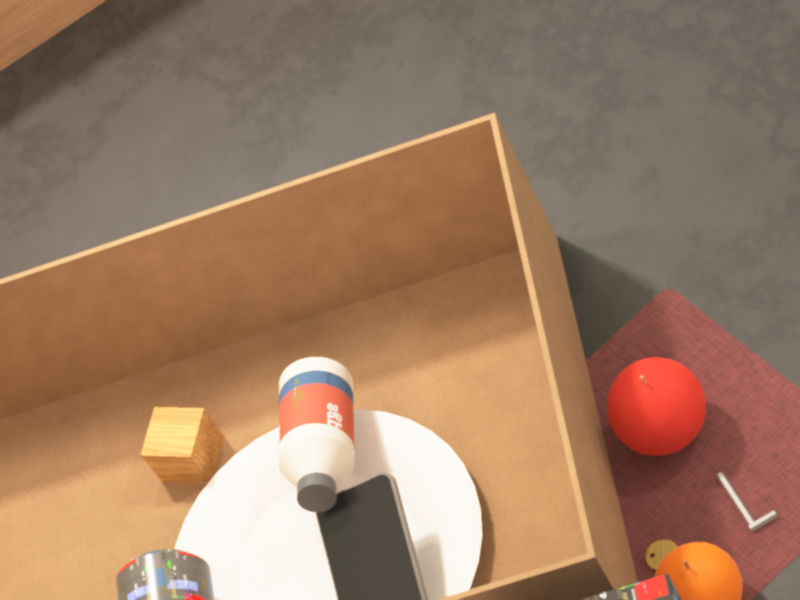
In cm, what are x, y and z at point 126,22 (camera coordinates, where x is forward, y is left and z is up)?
(261.8, 24.7, 25.1)

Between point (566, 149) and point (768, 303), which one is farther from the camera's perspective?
point (566, 149)

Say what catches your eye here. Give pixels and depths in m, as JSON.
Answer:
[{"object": "bottle", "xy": [316, 430], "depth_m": 2.194}, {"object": "hex key", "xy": [742, 507], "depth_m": 2.138}]

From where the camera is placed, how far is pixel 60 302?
2298 mm

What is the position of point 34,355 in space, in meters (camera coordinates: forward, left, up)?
(2.349, 0.297, -0.045)

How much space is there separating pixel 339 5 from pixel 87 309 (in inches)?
15.97

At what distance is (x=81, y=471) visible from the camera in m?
2.356

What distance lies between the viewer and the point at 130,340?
235.2 cm

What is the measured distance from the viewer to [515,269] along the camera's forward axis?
91.52 inches

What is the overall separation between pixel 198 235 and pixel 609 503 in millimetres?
392

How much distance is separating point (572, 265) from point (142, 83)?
1.567ft

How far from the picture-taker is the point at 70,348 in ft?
7.706

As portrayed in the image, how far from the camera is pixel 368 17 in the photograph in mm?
2527

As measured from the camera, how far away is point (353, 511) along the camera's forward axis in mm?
2184

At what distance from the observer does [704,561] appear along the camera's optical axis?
2064 millimetres

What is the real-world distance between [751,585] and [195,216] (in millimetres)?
514

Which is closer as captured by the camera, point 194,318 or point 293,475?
point 293,475
